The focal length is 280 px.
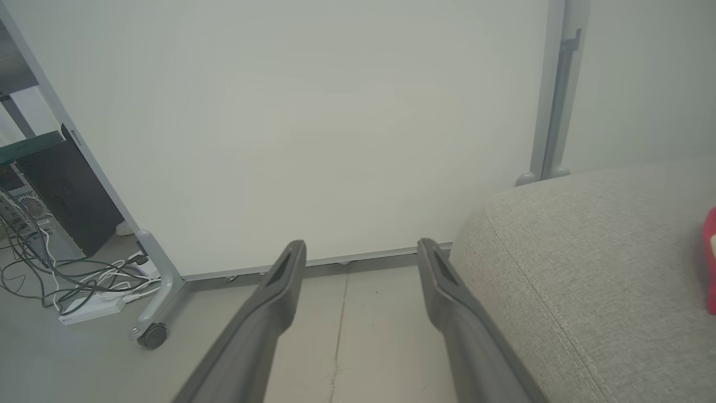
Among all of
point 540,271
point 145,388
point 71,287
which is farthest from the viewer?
point 71,287

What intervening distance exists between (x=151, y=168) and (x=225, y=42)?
0.316 m

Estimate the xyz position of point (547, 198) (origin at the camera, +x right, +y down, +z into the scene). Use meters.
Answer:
(0.205, -0.001, 0.295)

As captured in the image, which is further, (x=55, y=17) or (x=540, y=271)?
(x=55, y=17)

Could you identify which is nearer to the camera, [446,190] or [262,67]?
[262,67]

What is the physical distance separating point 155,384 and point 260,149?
52.5cm

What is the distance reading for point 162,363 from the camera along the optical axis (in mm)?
584

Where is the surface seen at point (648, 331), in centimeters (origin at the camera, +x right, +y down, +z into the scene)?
(16.9, 7.7, 15.2)

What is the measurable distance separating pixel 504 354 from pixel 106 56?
27.71 inches

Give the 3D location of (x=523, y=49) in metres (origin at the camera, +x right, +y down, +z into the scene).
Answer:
(0.294, -0.266, 0.482)

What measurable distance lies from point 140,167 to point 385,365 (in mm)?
643

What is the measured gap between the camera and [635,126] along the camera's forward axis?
1.782ft

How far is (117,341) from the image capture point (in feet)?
2.171

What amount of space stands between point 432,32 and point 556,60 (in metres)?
0.236

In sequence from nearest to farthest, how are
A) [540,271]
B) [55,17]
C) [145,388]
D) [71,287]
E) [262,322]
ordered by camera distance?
[262,322], [540,271], [55,17], [145,388], [71,287]

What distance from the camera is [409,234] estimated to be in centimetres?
67.7

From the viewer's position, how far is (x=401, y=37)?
474 mm

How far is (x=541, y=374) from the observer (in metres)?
0.181

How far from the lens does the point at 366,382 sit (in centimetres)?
47.8

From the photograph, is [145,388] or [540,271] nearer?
[540,271]

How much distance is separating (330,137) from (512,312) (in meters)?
0.437

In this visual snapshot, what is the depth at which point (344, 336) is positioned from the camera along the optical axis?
0.566 meters

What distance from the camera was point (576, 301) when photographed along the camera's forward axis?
0.189 metres
